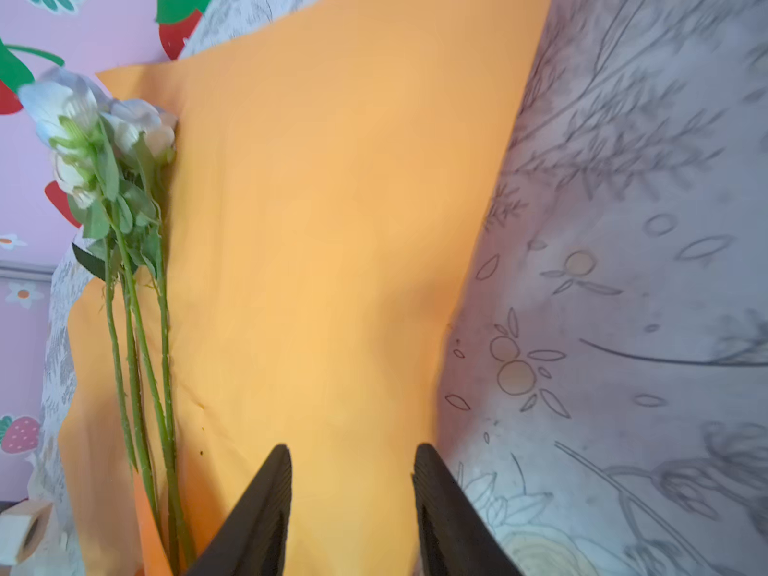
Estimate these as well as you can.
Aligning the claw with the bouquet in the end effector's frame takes 9.0 in left and 2.4 in up.
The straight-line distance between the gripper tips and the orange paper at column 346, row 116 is 6.5 in.
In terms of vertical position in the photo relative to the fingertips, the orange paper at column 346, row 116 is further up.
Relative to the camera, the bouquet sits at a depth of 12.2 in.
